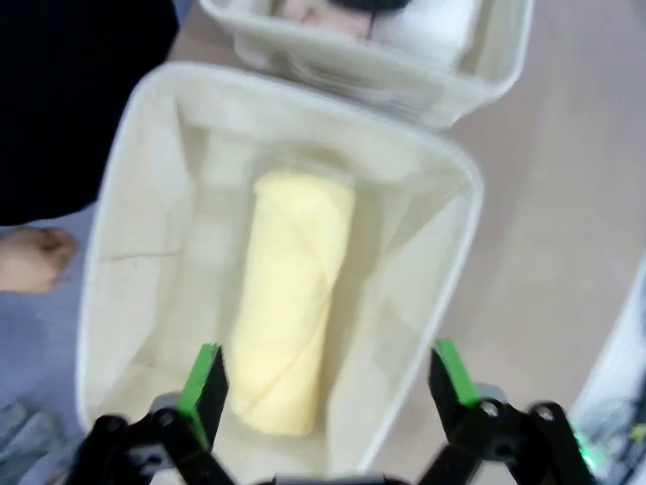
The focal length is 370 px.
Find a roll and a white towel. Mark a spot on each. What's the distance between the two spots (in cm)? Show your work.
Roll: at (287, 303), depth ≈ 27.1 cm
White towel: at (434, 25), depth ≈ 22.4 cm
Offset in the image plane ≈ 23.0 cm
Depth offset = 27.1 - 22.4 = 4.7 cm
Straight-line distance = √(offset in the image plane² + depth offset²) = √(23.0² + 4.7²) = 23.5 cm
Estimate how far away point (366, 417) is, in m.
0.246
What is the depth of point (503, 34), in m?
0.216
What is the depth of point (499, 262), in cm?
33.6
